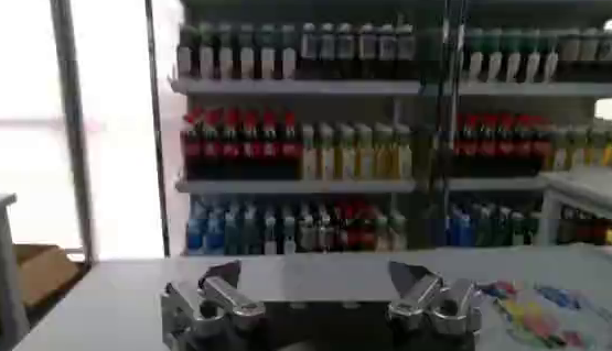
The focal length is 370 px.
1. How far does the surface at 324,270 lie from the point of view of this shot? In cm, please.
55.5
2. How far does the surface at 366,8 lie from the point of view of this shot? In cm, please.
149.4
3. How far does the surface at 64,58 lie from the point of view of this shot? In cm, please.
175.1
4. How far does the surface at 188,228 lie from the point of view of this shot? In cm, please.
136.0
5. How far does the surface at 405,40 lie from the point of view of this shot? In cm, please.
133.0
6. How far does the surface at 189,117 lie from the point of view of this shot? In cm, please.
131.6
